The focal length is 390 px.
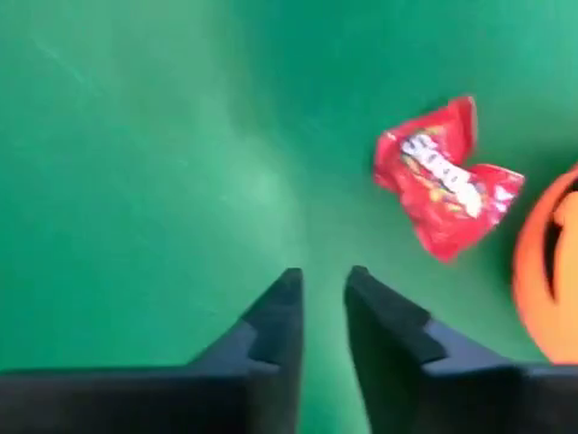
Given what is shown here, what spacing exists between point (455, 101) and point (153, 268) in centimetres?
20.5

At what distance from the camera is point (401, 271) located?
250 millimetres

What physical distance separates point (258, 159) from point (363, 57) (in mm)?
80

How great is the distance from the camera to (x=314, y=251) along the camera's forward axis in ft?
0.80

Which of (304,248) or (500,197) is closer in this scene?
(500,197)

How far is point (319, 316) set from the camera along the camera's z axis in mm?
258

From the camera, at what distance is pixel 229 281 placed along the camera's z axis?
0.25 m

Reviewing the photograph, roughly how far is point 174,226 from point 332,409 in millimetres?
174

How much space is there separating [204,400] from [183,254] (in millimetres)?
216

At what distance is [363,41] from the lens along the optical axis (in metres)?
0.21

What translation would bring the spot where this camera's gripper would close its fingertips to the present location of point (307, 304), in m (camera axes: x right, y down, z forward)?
(0.001, 0.039, 0.146)

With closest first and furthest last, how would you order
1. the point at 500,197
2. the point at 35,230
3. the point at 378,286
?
the point at 378,286
the point at 500,197
the point at 35,230

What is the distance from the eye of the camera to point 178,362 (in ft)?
0.87

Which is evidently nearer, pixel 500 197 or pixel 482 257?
pixel 500 197

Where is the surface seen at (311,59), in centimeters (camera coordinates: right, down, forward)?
(1.2, -8.5, 21.0)

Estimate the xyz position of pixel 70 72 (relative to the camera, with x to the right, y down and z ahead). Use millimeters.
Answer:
(-117, -77, 208)

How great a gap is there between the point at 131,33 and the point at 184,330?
0.18 meters

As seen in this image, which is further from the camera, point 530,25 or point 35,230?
point 35,230

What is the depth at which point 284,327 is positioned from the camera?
0.07 meters

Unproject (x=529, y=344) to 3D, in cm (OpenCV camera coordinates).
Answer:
(16.8, 8.9, 27.0)

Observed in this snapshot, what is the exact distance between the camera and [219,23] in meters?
0.20

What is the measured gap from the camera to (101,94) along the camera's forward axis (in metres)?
0.21

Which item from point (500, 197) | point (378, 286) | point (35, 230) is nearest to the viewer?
point (378, 286)

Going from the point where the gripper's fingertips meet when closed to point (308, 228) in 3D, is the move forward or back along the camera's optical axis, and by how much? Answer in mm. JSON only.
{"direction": "forward", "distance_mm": 130}

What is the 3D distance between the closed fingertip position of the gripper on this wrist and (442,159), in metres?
0.13

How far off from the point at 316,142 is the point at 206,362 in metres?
0.18

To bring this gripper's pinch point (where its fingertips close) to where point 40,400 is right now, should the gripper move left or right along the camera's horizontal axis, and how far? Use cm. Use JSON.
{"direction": "left", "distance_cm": 3.3}
